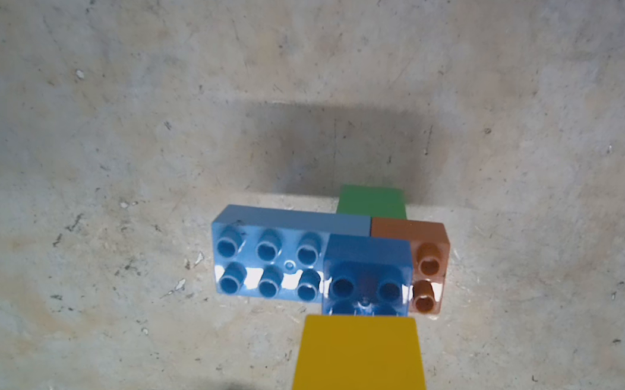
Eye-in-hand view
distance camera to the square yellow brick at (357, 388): 9.2 cm
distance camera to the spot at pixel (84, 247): 25.3 cm
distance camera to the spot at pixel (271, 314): 24.8 cm
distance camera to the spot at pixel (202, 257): 24.2 cm
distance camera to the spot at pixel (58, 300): 27.0 cm
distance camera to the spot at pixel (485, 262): 21.3 cm
